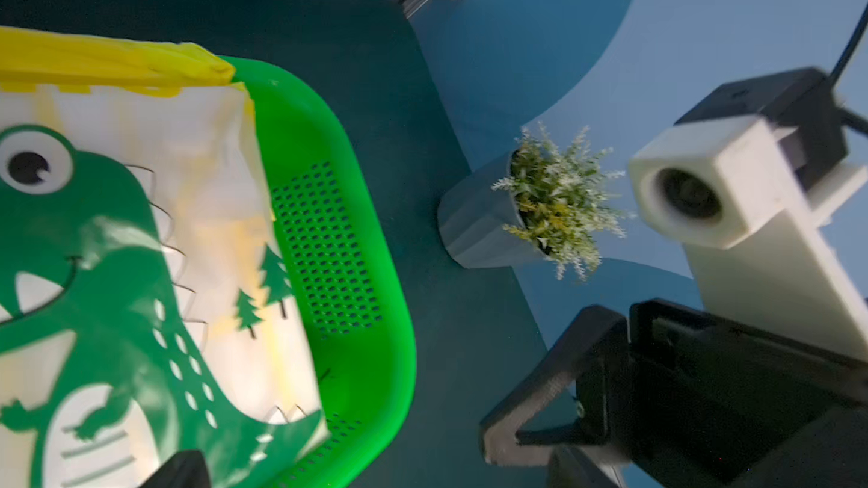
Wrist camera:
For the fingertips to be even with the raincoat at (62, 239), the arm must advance 8.9cm.
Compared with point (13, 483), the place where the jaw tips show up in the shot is higher.
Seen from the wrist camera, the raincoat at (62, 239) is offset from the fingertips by 14.0cm to the left.
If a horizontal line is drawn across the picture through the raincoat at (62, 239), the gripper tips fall below it.
